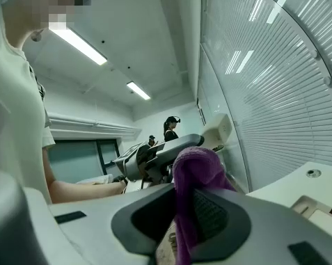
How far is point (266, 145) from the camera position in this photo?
1.969 feet

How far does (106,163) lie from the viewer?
345.5 cm

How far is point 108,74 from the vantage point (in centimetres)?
268.4

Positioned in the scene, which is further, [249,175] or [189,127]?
[189,127]

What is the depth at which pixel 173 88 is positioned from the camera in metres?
4.637

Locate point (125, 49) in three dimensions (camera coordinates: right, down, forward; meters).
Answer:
(-1.060, -2.017, 2.167)

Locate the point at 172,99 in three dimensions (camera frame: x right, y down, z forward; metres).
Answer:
(0.262, -1.481, 4.634)

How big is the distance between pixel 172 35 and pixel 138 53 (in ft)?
3.214

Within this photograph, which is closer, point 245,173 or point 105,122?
point 245,173

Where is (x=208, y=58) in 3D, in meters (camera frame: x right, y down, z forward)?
(0.580, -1.084, 1.242)

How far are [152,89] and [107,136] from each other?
8.656ft

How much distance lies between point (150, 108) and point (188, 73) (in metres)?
2.332

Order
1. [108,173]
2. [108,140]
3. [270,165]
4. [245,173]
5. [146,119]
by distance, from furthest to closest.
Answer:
[146,119] → [108,140] → [108,173] → [245,173] → [270,165]

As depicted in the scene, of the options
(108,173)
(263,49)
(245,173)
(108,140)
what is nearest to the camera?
(263,49)

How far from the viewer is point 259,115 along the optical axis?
1.975 ft

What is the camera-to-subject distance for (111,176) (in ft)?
7.180

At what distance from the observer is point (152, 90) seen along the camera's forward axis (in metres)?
4.549

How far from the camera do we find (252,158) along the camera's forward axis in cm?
87.2

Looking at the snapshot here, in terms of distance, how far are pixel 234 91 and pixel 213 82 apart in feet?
2.075

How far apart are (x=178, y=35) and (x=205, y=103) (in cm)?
191.1

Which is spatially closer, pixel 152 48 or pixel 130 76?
pixel 152 48

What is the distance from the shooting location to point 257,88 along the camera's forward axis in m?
0.541

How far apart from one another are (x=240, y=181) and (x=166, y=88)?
4519 millimetres
